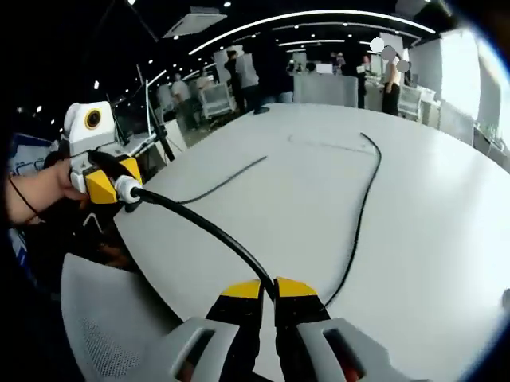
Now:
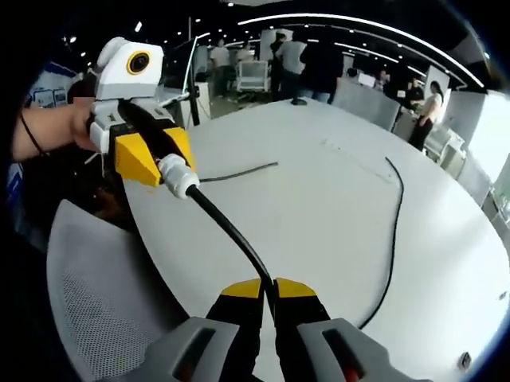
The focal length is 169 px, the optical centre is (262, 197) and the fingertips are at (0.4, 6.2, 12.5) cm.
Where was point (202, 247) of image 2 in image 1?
[195, 260]
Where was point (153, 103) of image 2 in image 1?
[114, 146]
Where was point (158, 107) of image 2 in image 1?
[117, 148]
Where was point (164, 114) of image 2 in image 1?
[122, 152]
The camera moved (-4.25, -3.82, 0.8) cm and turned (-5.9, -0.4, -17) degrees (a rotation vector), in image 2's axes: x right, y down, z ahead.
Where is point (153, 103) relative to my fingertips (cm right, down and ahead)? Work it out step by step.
Match in image 1: (114, 146)
Lens distortion: too large to triangulate
Estimated depth: about 14.0 cm
Right of the camera: about -12.4 cm
Down from the camera: about -10.8 cm
Offset = (right, down, depth) - fingertips = (-12.4, -10.8, 14.0) - (0.4, 6.2, 12.5) = (-12.8, -17.0, 1.5) cm
If I closed now, would that point be between the fingertips? no
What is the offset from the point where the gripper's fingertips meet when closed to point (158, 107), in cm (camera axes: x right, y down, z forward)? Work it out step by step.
Match in image 1: (117, 148)
Lens distortion: too large to triangulate
Estimated depth: about 14.0 cm
Right of the camera: about -11.5 cm
Down from the camera: about -9.9 cm
Offset = (right, down, depth) - fingertips = (-11.5, -9.9, 14.0) - (0.4, 6.2, 12.5) = (-11.9, -16.1, 1.5) cm
If I closed now, would that point be between the fingertips? no
